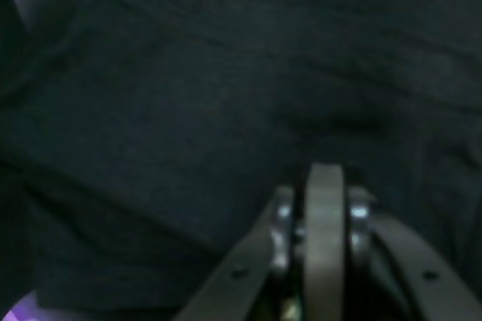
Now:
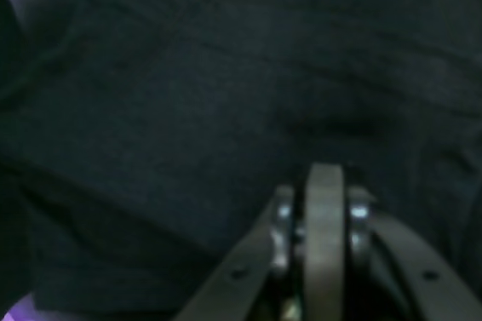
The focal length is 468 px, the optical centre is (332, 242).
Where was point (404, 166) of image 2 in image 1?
[411, 165]
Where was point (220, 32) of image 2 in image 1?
[226, 30]
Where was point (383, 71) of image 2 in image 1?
[391, 69]
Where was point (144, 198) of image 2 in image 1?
[149, 196]
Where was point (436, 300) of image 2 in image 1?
on the gripper
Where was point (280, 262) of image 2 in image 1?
on the gripper
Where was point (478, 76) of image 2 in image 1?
out of view
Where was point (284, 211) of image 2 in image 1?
on the gripper
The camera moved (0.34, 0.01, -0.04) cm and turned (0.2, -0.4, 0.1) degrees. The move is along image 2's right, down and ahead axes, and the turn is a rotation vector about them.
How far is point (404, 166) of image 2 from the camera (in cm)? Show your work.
Match in image 1: (411, 165)
Lens distortion: small
Without the rotation = (411, 165) rotated by (-0.2, 0.4, -0.1) degrees = (414, 166)
Shift in x = 414 − 404 = 10 px
Pixels from centre = 414 − 332 = 82 px
Depth = (focal length × move right − pixels from centre × move ahead) ÷ shift = (468 × 0.34 − 82 × (-0.04)) ÷ 10 = (159.12 − (-3.28)) ÷ 10 = 162.4 ÷ 10 = 16.2 cm
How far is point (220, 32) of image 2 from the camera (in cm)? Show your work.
Match in image 1: (226, 30)
Lens distortion: small
Without the rotation = (226, 30) rotated by (-0.2, 0.4, -0.1) degrees = (229, 32)
Shift in x = 229 − 220 = 9 px, too small to triangulate
Depth ≈ 16.6 cm
